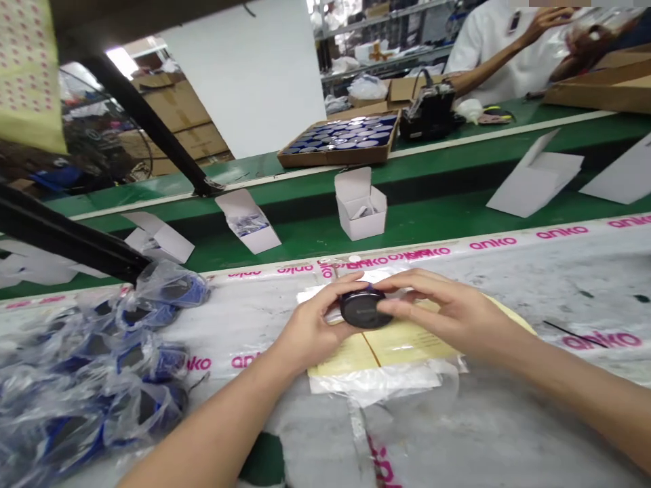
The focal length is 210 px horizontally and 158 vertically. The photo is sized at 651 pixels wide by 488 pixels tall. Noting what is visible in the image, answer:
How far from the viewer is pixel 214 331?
301 millimetres

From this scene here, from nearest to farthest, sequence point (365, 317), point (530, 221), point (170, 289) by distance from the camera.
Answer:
point (365, 317) → point (170, 289) → point (530, 221)

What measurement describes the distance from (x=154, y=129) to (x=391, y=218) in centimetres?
62.0

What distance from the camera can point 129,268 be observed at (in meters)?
0.298

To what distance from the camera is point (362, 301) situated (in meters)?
0.251

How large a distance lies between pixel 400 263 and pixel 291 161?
520mm

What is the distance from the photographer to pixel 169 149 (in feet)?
1.628

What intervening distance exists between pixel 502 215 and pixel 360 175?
28.0cm

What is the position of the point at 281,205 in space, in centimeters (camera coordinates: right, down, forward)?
(-10.7, -12.2, 49.5)

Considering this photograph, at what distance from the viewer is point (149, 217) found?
369 millimetres

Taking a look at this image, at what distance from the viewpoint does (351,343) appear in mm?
269

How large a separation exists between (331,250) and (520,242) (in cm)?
28.3

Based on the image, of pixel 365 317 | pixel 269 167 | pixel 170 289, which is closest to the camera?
pixel 365 317

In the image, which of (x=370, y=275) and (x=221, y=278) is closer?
(x=370, y=275)

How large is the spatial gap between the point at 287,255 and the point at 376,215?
19.0 centimetres

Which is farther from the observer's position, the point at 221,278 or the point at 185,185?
the point at 185,185

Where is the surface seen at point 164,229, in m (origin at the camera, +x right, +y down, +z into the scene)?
(-0.316, -0.037, 0.375)

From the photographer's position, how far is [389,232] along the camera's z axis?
1.420 feet

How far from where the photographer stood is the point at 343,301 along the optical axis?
0.837ft

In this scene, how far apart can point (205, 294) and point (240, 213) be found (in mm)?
196

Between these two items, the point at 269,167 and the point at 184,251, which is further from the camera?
the point at 269,167

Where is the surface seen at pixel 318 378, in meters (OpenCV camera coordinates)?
(-0.010, 0.207, 0.251)

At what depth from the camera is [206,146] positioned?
5.317ft
